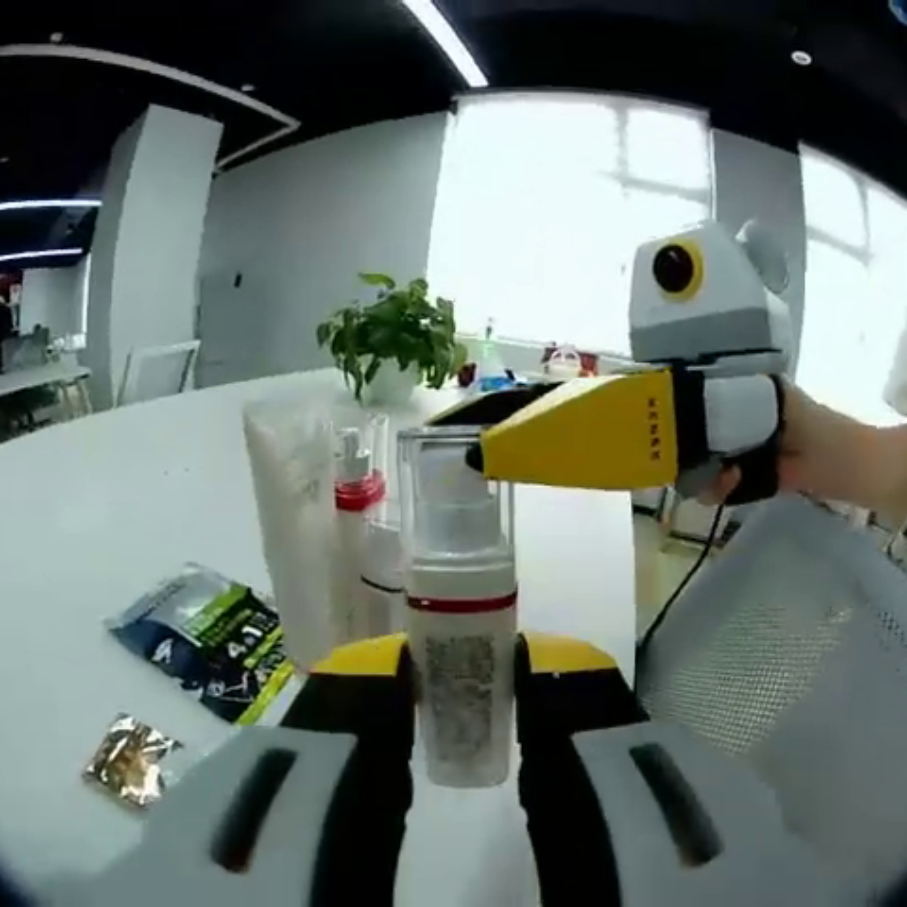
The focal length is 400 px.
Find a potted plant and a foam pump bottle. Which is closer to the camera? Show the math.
Potted plant: pixel (392, 344), depth ≈ 89.7 cm
Foam pump bottle: pixel (460, 562), depth ≈ 8.8 cm
Comparison: 8.8 < 89.7
Closer: foam pump bottle
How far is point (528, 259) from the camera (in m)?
2.214
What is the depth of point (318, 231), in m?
2.490
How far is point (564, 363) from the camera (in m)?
1.035
